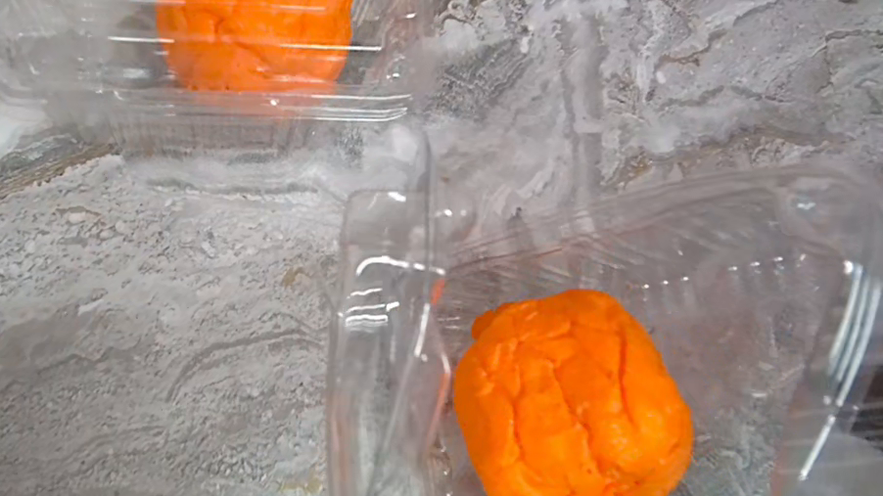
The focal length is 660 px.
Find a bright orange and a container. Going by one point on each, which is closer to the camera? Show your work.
Bright orange: pixel (570, 406), depth ≈ 17.8 cm
Container: pixel (61, 51), depth ≈ 24.1 cm
Comparison: 17.8 < 24.1
Closer: bright orange
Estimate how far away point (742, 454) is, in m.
0.24
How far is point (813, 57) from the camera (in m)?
0.31
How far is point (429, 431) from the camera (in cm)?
22.2
